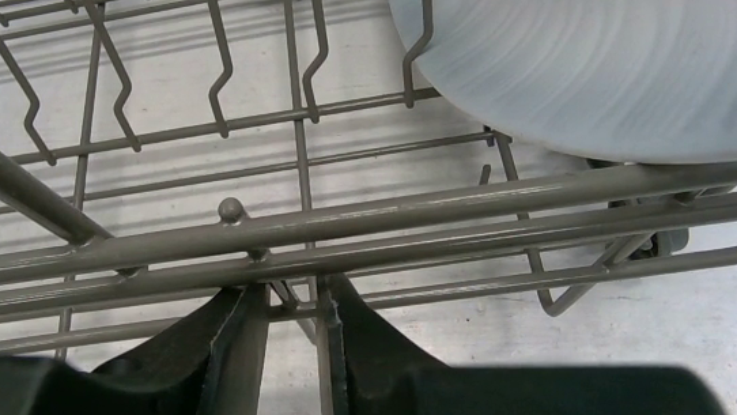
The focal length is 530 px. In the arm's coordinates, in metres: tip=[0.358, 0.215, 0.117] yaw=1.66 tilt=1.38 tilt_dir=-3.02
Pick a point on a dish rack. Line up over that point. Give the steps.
Dish rack: pixel (7, 294)
Going straight down, the gripper lands at: (338, 353)
Offset right in the picture ≈ -0.065 m
Offset up in the picture ≈ -0.013 m, ignoring height (the point only appears above the landing spot because of the viewpoint)
Picture right, in the arm's axes = (cos(yaw), sin(yaw)) = (cos(1.66), sin(1.66)) = (-0.089, 0.996)
Picture up, in the arm's axes = (-sin(yaw), cos(yaw)) = (-0.996, -0.089)
Move = offset right × picture right + offset up × picture up = -0.065 × (-0.089, 0.996) + (-0.013) × (-0.996, -0.089) = (0.019, -0.064) m
New position = tip + move = (0.358, 0.215) + (0.019, -0.064) = (0.377, 0.151) m
Length of the move = √(0.019² + (-0.064)²) = 0.067 m
Lined up before moving (within 0.02 m)? 0.067 ≥ 0.02, so no
